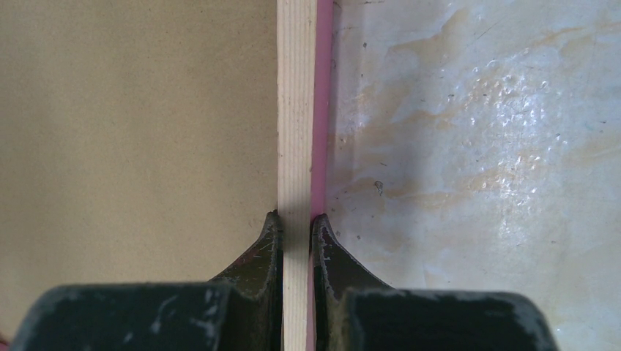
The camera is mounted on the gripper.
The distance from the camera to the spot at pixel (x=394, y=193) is 14 centimeters.
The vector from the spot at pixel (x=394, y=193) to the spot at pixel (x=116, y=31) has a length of 16 centimeters.
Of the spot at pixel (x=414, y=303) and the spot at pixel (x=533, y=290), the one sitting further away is the spot at pixel (x=533, y=290).
